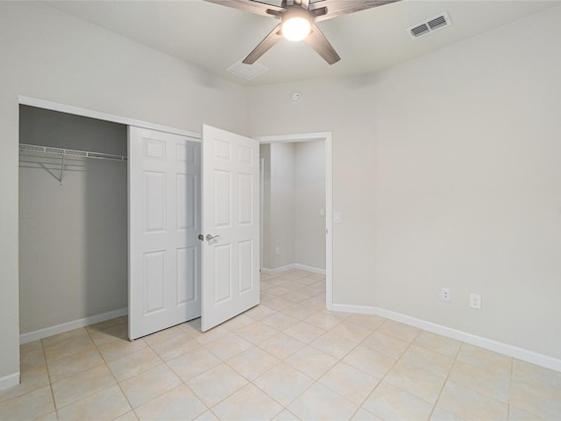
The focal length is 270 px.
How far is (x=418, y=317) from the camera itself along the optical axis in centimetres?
278

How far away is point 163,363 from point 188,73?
2763 mm

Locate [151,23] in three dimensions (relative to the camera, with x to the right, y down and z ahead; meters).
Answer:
(-1.07, -1.55, 2.21)

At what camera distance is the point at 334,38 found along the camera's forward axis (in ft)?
7.81

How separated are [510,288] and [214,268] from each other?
265 cm

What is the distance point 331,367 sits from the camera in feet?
6.80

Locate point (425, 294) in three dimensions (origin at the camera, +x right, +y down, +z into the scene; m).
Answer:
(1.47, 0.85, 2.74)

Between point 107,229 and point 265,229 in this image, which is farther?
point 265,229

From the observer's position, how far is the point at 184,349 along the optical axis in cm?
233

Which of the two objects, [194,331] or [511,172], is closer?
[511,172]

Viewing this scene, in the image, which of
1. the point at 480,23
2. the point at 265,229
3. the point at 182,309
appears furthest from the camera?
the point at 265,229

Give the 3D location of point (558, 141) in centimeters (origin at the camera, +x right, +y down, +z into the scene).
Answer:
(209, -52, 204)

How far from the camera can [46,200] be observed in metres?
2.55

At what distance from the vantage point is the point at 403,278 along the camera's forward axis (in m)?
2.89

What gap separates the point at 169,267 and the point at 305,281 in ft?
7.75

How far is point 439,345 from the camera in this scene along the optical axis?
2.42 metres

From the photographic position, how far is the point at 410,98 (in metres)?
2.79

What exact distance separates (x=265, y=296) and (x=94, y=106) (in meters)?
2.83

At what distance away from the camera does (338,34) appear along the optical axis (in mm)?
2323

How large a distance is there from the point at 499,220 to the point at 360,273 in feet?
4.62

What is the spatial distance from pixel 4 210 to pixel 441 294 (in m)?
3.67

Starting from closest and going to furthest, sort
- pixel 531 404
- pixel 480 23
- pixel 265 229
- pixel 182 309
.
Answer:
pixel 531 404 < pixel 480 23 < pixel 182 309 < pixel 265 229

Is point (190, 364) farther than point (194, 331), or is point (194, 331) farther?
point (194, 331)
